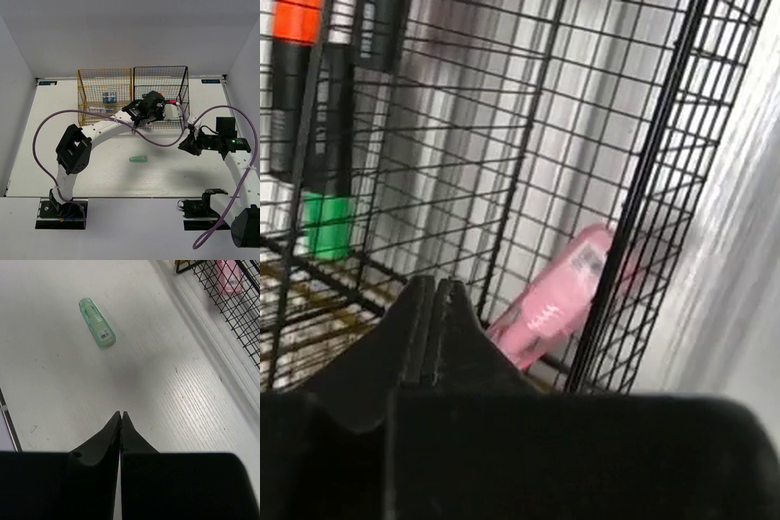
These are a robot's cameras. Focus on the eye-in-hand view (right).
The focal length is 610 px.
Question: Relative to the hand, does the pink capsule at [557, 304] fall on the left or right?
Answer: Right.

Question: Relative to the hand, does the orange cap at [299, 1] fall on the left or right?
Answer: Left.

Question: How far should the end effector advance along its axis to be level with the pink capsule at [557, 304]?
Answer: 4.4cm.

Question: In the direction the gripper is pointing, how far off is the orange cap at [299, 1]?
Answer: 18.6cm.

